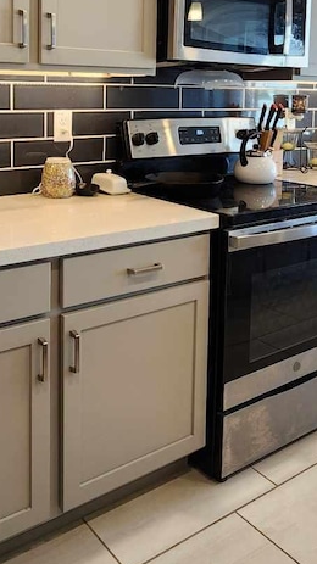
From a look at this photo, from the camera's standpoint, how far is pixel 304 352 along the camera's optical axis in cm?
226

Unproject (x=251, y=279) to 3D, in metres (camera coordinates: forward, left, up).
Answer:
(1.96, -0.31, 0.03)

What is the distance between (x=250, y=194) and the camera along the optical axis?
214cm

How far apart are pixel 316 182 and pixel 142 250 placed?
1254mm

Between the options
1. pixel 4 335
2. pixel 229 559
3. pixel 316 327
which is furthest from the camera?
pixel 316 327

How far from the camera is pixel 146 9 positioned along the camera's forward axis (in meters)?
1.88

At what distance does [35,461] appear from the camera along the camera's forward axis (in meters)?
1.71

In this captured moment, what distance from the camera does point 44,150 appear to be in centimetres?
210

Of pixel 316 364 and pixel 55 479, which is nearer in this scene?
pixel 55 479

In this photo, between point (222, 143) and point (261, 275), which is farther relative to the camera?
point (222, 143)

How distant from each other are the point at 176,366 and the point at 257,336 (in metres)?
0.32

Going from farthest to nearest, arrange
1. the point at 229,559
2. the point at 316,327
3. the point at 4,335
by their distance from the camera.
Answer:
the point at 316,327 > the point at 229,559 > the point at 4,335

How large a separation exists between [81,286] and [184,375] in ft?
1.77

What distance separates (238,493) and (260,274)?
74cm

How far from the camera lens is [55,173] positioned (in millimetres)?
2011

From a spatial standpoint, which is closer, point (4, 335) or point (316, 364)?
point (4, 335)

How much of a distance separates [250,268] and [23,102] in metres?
1.00

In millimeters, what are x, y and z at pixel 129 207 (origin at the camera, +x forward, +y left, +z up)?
(1923, 97, 260)

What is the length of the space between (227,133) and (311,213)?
27.7 inches

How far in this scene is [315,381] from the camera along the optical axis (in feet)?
7.75

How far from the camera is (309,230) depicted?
6.76ft

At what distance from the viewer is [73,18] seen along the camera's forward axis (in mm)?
1728

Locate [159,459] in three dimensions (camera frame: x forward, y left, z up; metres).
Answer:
(2.01, 0.00, -0.53)
